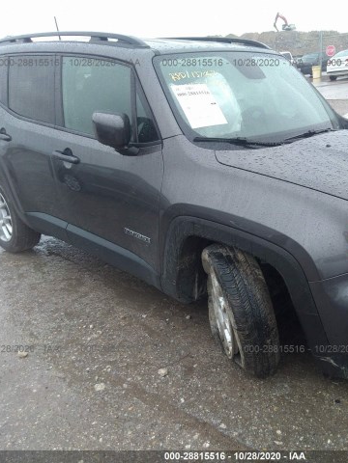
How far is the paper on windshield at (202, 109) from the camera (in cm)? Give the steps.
Opposite edges: (170, 86), (227, 123)
Real size ≈ 41.7 cm
Size in pixels = √((227 − 170)² + (123 − 86)²) = 68 px
Focal length ≈ 470 px
Distance = focal length × real size ÷ size in pixels = 470 × 41.7 ÷ 68 = 288.2 cm
